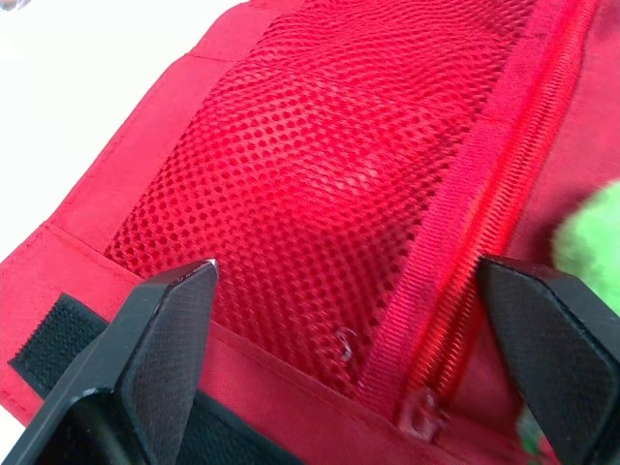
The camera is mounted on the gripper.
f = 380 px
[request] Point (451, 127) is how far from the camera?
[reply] 11.5 cm.
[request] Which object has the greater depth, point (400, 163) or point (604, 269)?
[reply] Point (400, 163).
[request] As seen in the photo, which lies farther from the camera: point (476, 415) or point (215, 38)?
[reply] Point (215, 38).
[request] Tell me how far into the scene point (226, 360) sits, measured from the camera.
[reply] 10.4 cm.
